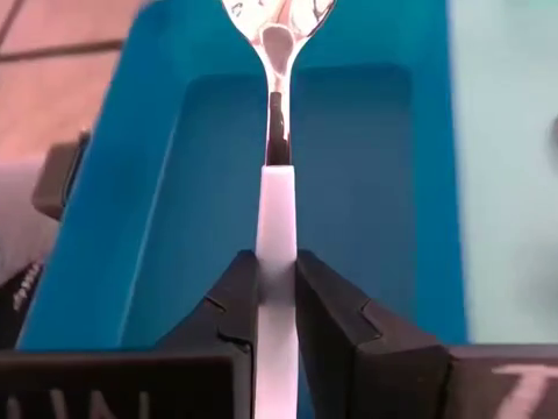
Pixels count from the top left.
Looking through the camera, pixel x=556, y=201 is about 21.0 cm away.
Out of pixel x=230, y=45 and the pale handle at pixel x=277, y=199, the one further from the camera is pixel x=230, y=45.
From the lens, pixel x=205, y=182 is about 26.1 cm away.
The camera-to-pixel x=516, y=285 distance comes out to 20.0 cm.
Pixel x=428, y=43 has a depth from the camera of 22.9 cm.
